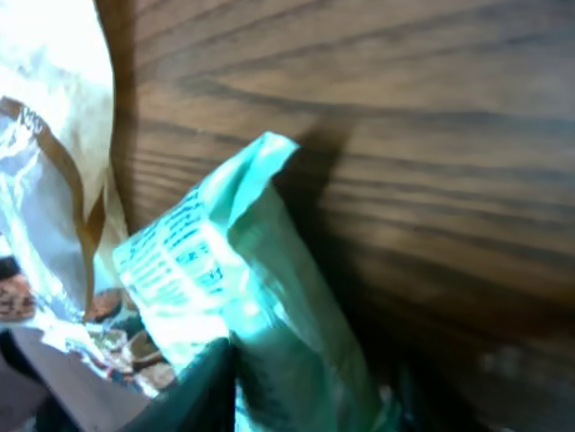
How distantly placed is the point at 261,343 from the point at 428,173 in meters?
0.048

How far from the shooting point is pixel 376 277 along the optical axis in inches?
3.58

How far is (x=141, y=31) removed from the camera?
0.126m

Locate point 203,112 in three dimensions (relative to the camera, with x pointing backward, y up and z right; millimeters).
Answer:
(-117, 29, -24)

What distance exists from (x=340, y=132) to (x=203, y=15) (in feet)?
0.163

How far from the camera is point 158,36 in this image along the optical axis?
4.75 inches

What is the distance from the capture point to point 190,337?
0.105 m

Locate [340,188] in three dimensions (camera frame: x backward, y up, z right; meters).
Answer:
(-0.090, 0.006, 0.012)

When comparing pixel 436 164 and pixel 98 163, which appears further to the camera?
pixel 98 163

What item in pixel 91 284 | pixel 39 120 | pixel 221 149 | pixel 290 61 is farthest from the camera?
pixel 91 284

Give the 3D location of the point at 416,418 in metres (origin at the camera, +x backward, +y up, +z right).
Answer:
(-0.066, -0.034, 0.022)

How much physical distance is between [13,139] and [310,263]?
0.114m

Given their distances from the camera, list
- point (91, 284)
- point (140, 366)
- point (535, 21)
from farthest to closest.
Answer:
1. point (140, 366)
2. point (91, 284)
3. point (535, 21)

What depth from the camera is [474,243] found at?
7.1cm

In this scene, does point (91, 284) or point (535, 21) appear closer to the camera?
point (535, 21)

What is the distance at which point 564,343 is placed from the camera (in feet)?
0.214

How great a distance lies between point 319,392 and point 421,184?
49 millimetres

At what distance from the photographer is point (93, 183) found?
158mm

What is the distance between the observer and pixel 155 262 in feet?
0.342

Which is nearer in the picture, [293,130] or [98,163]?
[293,130]

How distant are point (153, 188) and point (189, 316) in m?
0.069

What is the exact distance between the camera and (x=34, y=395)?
2085mm

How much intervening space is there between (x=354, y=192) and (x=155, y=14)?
8.0cm
